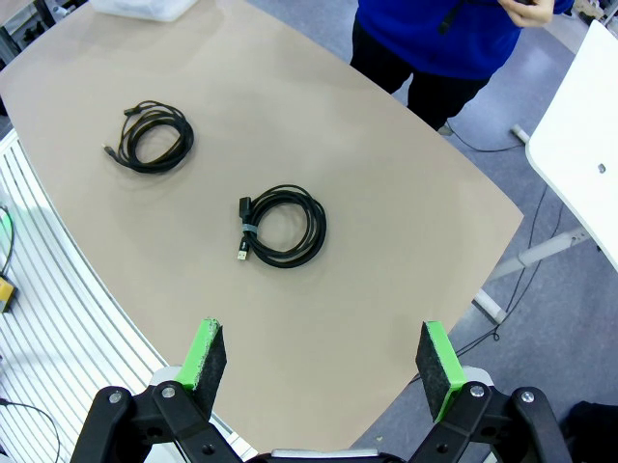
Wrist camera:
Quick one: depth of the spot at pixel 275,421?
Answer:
approximately 0.447 metres
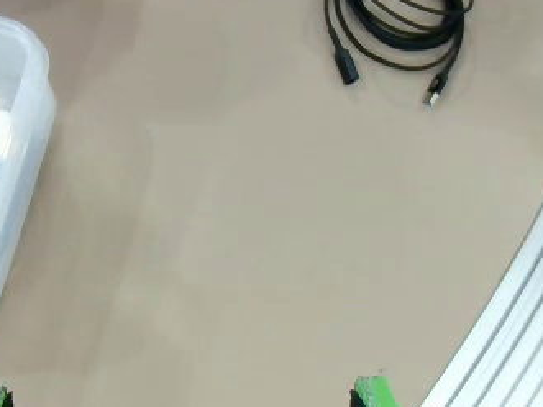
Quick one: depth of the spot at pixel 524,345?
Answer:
approximately 0.652 metres
